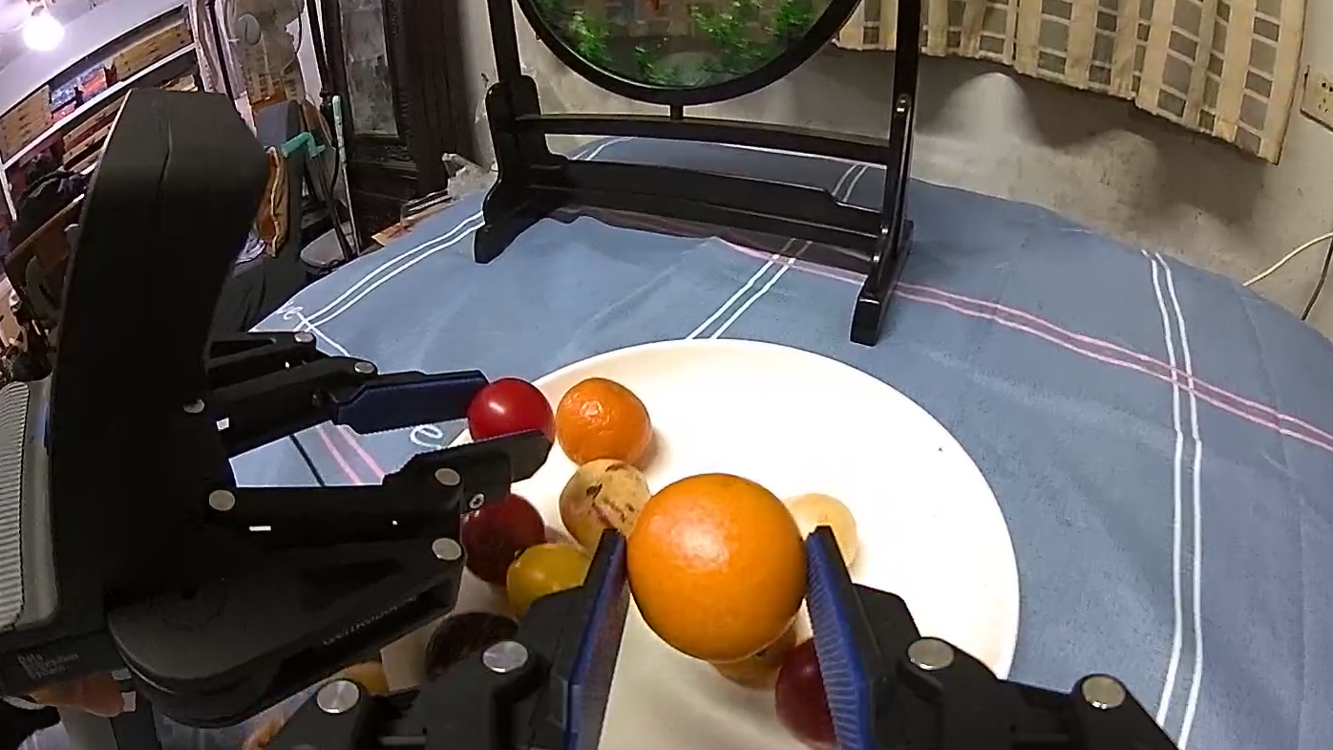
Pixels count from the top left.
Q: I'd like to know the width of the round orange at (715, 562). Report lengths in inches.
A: 1.3 inches
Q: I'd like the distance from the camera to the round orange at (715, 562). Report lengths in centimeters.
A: 10.0 centimeters
